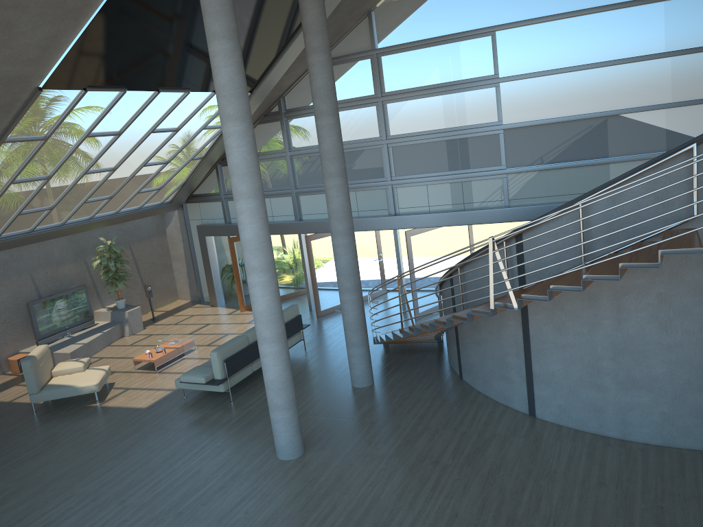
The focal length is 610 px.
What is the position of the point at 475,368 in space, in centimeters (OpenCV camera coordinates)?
(189, 161, 928)

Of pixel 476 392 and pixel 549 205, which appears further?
pixel 549 205

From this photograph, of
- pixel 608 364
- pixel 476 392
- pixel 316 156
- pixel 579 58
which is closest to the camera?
pixel 608 364

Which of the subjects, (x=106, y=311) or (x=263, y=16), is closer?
(x=263, y=16)

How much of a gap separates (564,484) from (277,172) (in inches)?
397

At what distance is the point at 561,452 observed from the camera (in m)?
7.36

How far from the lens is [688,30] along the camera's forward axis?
10.8 metres

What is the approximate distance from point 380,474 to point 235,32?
18.1 ft

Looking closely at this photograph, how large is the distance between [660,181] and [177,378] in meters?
8.89

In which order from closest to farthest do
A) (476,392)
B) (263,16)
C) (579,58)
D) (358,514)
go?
(358,514), (476,392), (263,16), (579,58)

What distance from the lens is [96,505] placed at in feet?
24.7

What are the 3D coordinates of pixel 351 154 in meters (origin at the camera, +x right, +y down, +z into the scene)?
(0.01, -2.44, 13.54)

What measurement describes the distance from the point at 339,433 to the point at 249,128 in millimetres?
4342

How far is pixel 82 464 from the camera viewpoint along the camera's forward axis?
8.67 metres

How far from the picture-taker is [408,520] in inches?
254

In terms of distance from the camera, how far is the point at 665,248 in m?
5.67

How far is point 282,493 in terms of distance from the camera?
7.26 m

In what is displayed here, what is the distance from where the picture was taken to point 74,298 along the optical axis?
1447 cm

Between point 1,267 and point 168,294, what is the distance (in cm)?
513

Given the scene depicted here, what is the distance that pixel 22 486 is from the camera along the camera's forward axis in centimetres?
825

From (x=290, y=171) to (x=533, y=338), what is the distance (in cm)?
810

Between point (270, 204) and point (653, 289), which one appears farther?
point (270, 204)

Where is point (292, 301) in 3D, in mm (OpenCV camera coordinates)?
(-1584, 1016, 16235)
